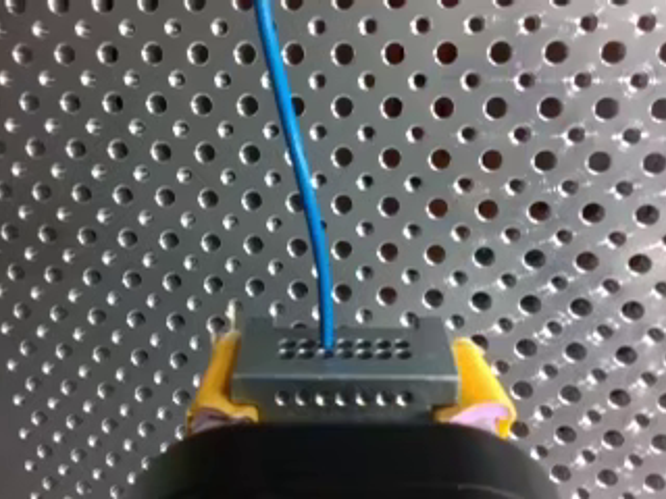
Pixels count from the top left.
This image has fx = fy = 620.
[request] What is the true 3D distance from the connector at <346, 369> to the spot at pixel <639, 96> in cm? Just the number.
[reply] 18.5
[request] distance camera the spot at pixel <386, 383>
(in cm) Just the number.
[reply] 11.0
[request] Farther one, the spot at pixel <413, 283> or the connector at <346, 369>?
[reply] spot at pixel <413, 283>
[request] What distance separates the spot at pixel <408, 342> from the camera in cm? Just the number.
[reply] 11.9
[request] Depth reading at the spot at pixel <346, 117> in cm? Just the number.
[reply] 25.7
[request] Depth ordering question: the spot at pixel <592, 235> in front of the spot at pixel <240, 375> relative to the camera?
[reply] No.
[request] How far is the spot at pixel <639, 96> from where the picture was taken in cm? Just the number.
[reply] 23.6
